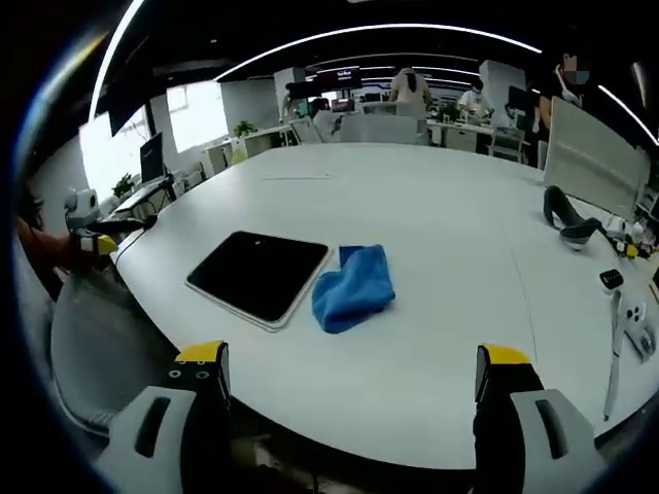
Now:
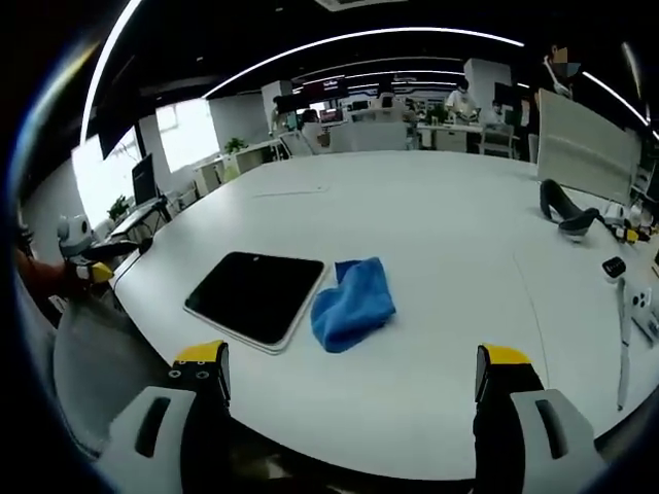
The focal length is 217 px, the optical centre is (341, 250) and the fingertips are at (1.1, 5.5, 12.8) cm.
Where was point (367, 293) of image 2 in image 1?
[368, 278]
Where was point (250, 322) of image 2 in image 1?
[251, 299]
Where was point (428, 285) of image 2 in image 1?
[428, 275]
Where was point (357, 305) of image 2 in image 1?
[358, 288]
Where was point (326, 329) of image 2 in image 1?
[326, 310]
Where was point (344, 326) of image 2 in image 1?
[344, 308]
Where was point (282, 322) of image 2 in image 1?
[283, 302]
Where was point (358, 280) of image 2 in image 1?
[360, 265]
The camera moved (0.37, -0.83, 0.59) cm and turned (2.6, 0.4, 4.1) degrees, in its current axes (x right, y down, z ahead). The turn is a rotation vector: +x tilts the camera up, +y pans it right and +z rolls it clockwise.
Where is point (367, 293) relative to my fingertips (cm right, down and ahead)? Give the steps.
Match in image 1: (368, 278)
Lens distortion: small
Corrected for the turn = (368, 278) rotated by (-2.6, -0.4, -4.1) degrees = (369, 286)
Parallax in y = 286 − 293 = -7 px, too small to triangulate
Estimated depth ≈ 25.5 cm
Right of the camera ≈ 3.1 cm
Down from the camera ≈ 5.2 cm
Offset = (right, down, depth) − fingertips = (3.1, 5.2, 25.5) − (1.1, 5.5, 12.8) = (2.0, -0.3, 12.7) cm
Between the fingers? no
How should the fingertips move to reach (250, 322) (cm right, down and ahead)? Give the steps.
Match in image 1: (251, 299)
Lens distortion: small
Corrected for the turn = (251, 299) rotated by (-2.6, -0.4, -4.1) degrees = (252, 316)
Parallax in y = 316 − 322 = -6 px, too small to triangulate
Estimated depth ≈ 25.5 cm
Right of the camera ≈ -11.8 cm
Down from the camera ≈ 9.5 cm
Offset = (right, down, depth) − fingertips = (-11.8, 9.5, 25.5) − (1.1, 5.5, 12.8) = (-12.9, 4.0, 12.7) cm
Between the fingers? no
